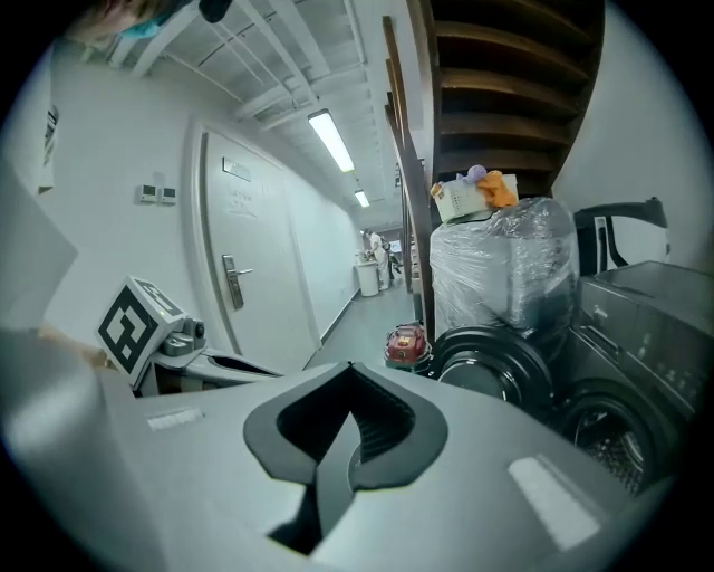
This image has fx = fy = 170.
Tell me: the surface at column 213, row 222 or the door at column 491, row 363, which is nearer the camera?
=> the door at column 491, row 363
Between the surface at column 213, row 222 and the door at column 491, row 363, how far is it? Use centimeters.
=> approximately 142.1 cm
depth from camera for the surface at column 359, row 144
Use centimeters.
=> approximately 202.2 cm
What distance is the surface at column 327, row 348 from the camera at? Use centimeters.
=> approximately 188.5 cm
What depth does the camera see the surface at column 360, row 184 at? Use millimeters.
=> approximately 3395 mm
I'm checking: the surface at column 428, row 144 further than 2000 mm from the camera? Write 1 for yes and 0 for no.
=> 0
